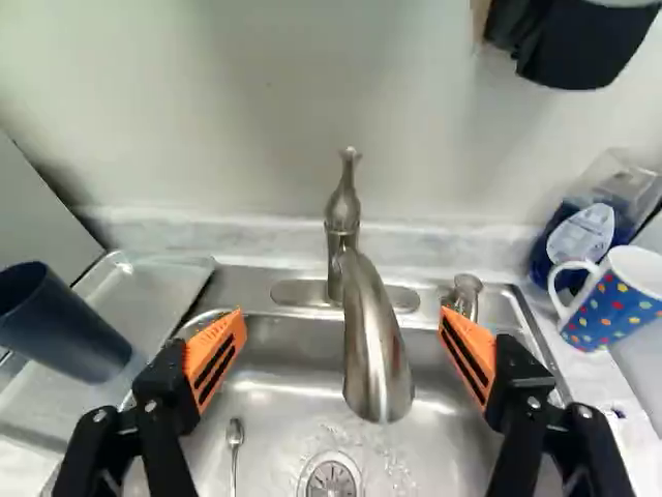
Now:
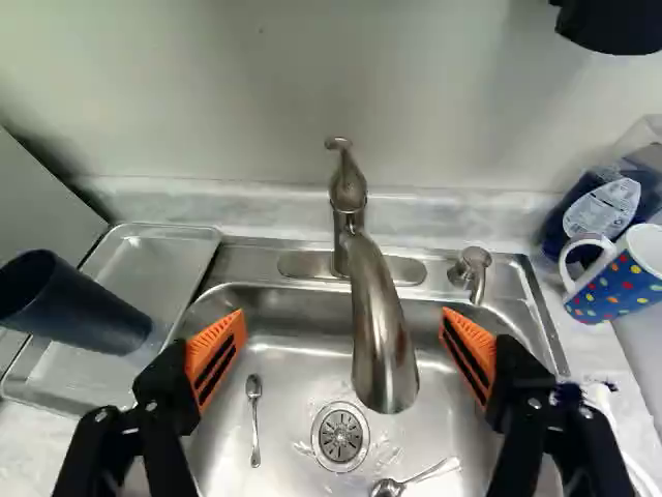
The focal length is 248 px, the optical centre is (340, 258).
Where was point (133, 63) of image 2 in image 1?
[152, 103]
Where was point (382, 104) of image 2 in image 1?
[372, 142]
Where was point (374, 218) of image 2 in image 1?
[366, 247]
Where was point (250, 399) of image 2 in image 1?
[231, 447]
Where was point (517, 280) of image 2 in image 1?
[510, 309]
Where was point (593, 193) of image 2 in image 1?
[570, 219]
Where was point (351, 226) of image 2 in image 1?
[344, 247]
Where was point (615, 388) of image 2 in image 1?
[622, 415]
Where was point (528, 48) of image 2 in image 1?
[496, 95]
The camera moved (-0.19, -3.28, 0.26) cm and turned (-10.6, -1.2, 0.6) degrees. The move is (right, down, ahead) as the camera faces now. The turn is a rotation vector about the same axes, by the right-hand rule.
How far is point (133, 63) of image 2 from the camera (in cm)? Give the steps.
In image 1: (152, 103)
Lens distortion: too large to triangulate
Estimated depth ≈ 30.5 cm
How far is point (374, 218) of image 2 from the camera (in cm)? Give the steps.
In image 1: (366, 247)
Lens distortion: small
With the camera's turn undone = (366, 247) rotated by (10.6, 1.2, -0.6) degrees = (372, 200)
Parallax in y = 200 - 218 = -18 px
Pixels from centre = 200 - 258 = -58 px
Depth = (focal length × move down - pixels from centre × move ahead) / parallax = (248 × (-3.28) - (-58) × 0.26) / (-18) = (-813.44 - (-15.08)) / (-18) = -798.36 / (-18) = 44.4 cm
